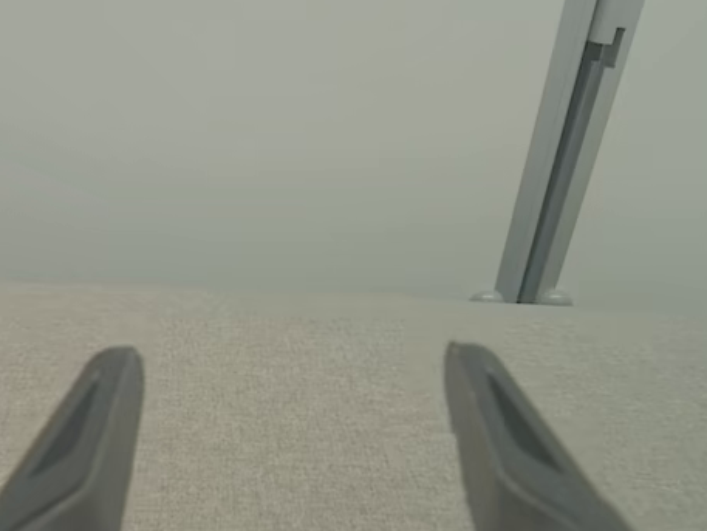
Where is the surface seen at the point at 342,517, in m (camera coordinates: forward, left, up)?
(0.260, 0.003, -0.089)

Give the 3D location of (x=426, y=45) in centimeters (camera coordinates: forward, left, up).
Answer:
(67.2, -6.3, 18.8)

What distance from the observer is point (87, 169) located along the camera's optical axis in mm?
675

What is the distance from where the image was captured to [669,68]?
0.717m

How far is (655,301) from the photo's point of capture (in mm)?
824

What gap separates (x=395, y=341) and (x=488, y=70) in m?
0.375

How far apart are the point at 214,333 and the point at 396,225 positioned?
1.262 feet

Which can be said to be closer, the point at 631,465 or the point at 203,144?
the point at 631,465

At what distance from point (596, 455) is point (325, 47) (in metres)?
0.455

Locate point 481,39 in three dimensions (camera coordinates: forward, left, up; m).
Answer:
(0.676, -0.111, 0.194)

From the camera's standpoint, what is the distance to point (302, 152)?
2.282 ft

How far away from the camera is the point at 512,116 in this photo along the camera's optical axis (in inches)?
27.91

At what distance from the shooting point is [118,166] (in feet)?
2.222

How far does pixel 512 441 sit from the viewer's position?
0.278ft

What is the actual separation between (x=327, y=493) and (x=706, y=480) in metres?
0.155

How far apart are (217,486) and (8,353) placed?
0.137 metres

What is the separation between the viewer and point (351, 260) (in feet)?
2.454

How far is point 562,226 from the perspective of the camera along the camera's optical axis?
30.34 inches

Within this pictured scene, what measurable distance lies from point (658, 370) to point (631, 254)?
1.401 ft

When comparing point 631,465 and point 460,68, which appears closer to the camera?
point 631,465
